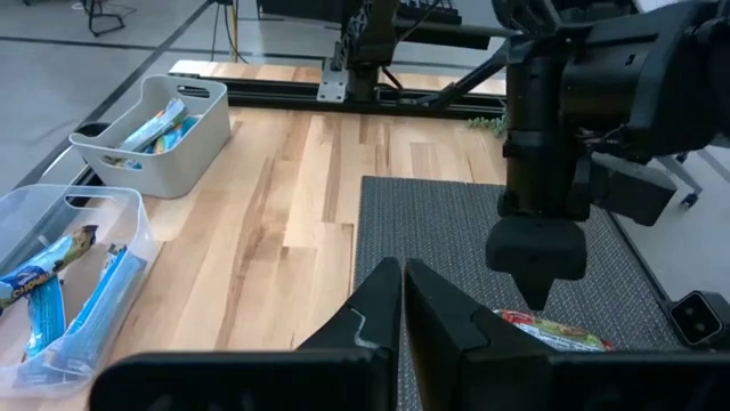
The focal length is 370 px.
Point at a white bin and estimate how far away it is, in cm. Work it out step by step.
Position in the image: (168, 175)
Edge pixels: (104, 182), (226, 89)
Size in the image = sqrt((226 - 104)^2 + (182 - 89)^2) = 153 px
Physical size ≈ 21.7 cm
Distance = focal length * physical size / size in the image = 370 * 21.7 / 153 = 52.5 cm
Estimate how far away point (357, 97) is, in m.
0.68
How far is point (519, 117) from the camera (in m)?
0.27
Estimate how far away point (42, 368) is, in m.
0.30
